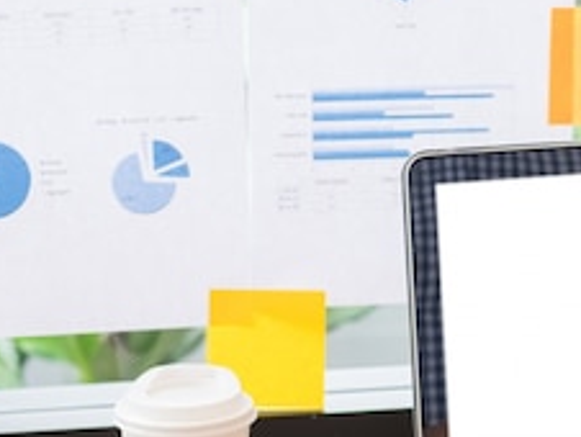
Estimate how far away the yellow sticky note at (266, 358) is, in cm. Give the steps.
Edge pixels: (265, 289), (265, 413)
Actual size ~ 10.5 cm
Size in pixels = 413 - 289 = 124 px
Focal length ~ 1910 px
Depth = focal length * actual size / size in pixels = 1910 * 10.5 / 124 = 161.7 cm
